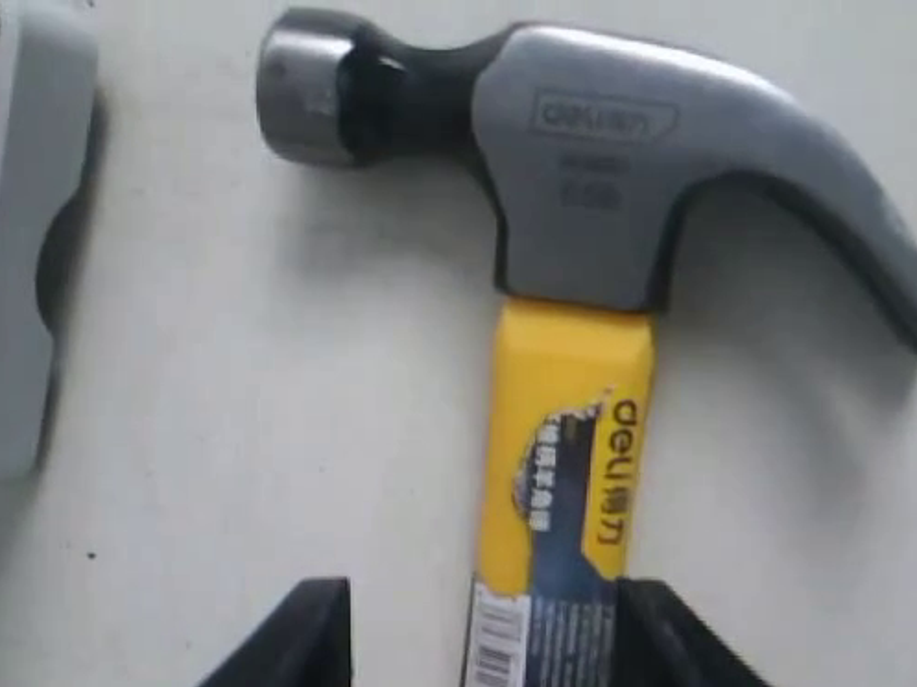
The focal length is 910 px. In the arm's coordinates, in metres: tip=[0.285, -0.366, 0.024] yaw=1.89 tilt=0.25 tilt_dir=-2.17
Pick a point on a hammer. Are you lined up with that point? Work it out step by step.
Hammer: pixel (569, 453)
Where the gripper would land: (506, 596)
Gap right in the image ≈ 0.008 m
Gap up in the image ≈ 0.022 m
Image right, in the arm's axes = (cos(yaw), sin(yaw)) = (cos(1.89), sin(1.89)) = (-0.314, 0.949)
Image up, in the arm's axes = (-sin(yaw), cos(yaw)) = (-0.949, -0.314)
Move = gap right × image right + gap up × image up = 0.008 × (-0.314, 0.949) + 0.022 × (-0.949, -0.314) = (-0.023, 0.001) m
New position = tip + move = (0.285, -0.366) + (-0.023, 0.001) = (0.262, -0.365) m
Length of the move = √((-0.023)² + 0.001²) = 0.023 m
Lined up (within 0.02 m)? 0.023 ≥ 0.02, so no
